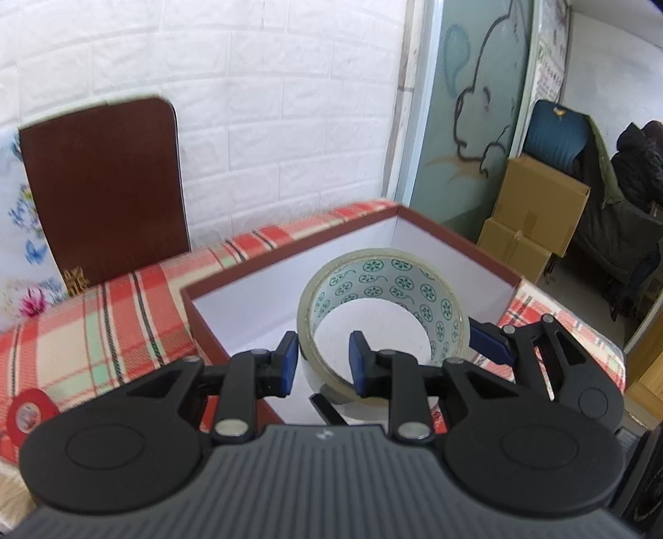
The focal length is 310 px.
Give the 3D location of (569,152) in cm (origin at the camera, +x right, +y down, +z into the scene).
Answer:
(103.5, -48.3, 91.6)

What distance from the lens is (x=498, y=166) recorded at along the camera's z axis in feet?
3.474

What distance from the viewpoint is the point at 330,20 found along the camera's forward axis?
369mm

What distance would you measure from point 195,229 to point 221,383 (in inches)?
14.76

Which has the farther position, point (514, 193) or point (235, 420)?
point (514, 193)

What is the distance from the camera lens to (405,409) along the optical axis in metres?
0.067

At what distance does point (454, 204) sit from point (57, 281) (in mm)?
1021

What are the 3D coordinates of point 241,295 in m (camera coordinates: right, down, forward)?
(-0.064, 0.022, 0.241)

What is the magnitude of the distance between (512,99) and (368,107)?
821mm

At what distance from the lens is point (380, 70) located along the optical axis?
1.594 feet

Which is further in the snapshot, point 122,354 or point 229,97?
point 229,97

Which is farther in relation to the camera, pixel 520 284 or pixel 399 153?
pixel 399 153

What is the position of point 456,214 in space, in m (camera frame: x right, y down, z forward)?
(0.459, -0.184, 0.972)

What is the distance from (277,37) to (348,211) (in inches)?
12.56

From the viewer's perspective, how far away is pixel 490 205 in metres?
1.177

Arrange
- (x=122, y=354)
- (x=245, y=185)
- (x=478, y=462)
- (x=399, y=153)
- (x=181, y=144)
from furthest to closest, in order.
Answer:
(x=399, y=153), (x=245, y=185), (x=181, y=144), (x=122, y=354), (x=478, y=462)

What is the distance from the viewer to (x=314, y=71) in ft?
1.345

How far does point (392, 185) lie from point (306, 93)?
0.313 meters

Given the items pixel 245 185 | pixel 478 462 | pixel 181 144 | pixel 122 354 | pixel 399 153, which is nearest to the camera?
pixel 478 462

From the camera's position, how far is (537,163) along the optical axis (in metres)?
0.982

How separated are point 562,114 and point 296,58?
1.207m

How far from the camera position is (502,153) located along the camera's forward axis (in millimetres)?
1025

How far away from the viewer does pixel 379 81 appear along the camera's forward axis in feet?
1.636
